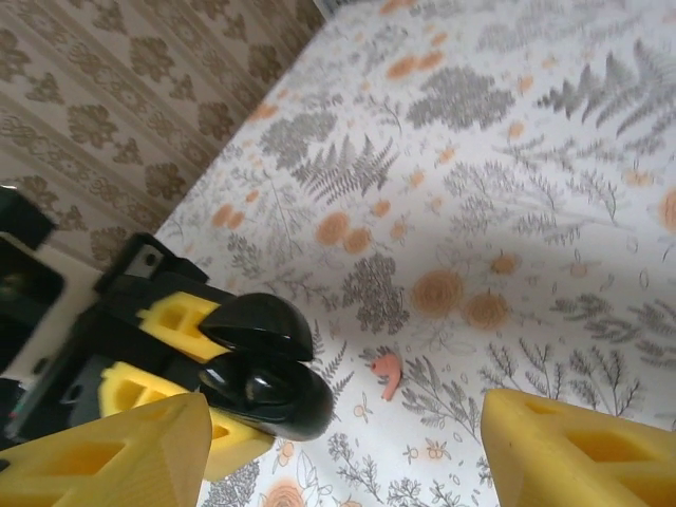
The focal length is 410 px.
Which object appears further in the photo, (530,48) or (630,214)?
(530,48)

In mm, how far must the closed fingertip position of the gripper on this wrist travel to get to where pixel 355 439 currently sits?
220

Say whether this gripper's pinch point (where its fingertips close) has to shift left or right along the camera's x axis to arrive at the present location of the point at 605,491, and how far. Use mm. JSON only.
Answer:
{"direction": "right", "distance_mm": 34}

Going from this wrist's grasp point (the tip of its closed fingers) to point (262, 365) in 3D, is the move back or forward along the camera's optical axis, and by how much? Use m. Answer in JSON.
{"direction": "forward", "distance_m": 0.040}

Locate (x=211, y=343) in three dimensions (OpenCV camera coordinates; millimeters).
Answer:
(-49, 34, 156)

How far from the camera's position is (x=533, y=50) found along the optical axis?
396 millimetres

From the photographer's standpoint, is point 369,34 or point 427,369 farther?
point 369,34

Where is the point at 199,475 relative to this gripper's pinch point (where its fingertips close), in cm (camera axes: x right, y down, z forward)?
(-3.2, 1.2, -0.5)

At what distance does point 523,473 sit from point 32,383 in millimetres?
177

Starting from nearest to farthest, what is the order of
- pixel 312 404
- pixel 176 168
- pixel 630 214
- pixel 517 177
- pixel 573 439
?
1. pixel 573 439
2. pixel 312 404
3. pixel 630 214
4. pixel 517 177
5. pixel 176 168

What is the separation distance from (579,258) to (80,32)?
69.9 cm

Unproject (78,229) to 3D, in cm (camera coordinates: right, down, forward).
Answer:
(-42.8, -3.8, 66.6)

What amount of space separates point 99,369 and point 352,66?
0.546 metres

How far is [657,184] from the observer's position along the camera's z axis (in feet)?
0.871

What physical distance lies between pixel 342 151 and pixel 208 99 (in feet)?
1.195

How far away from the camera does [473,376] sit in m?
0.267

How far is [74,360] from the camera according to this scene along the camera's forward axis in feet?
0.527

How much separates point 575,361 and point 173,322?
0.723 ft

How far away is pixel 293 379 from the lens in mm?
126

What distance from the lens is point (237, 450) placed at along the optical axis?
14.1cm

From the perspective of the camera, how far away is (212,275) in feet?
1.665

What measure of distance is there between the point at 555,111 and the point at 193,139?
592 millimetres

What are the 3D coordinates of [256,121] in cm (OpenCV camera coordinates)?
(-14.0, -21.6, 67.7)

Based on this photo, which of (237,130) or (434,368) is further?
(237,130)

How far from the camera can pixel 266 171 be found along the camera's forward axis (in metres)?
0.568

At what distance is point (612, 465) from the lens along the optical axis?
6.0 centimetres

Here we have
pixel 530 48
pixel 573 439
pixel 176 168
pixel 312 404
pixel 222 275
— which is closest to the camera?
pixel 573 439
